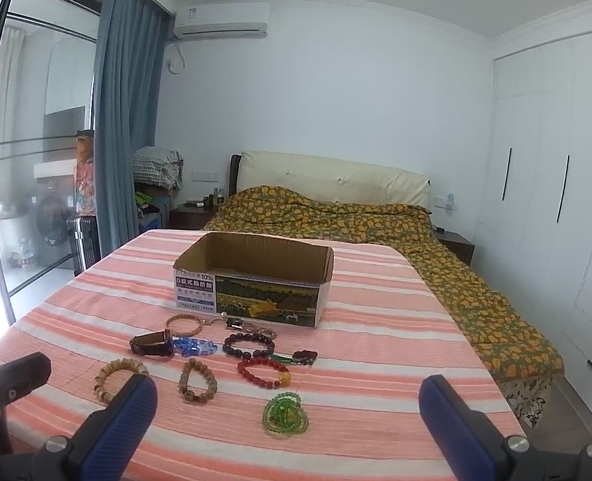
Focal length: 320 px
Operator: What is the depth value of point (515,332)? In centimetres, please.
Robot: 111
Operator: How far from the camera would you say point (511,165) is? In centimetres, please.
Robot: 228
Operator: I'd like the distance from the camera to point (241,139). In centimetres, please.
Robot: 273
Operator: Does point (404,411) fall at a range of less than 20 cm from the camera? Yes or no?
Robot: no
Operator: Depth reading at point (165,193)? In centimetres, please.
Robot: 262
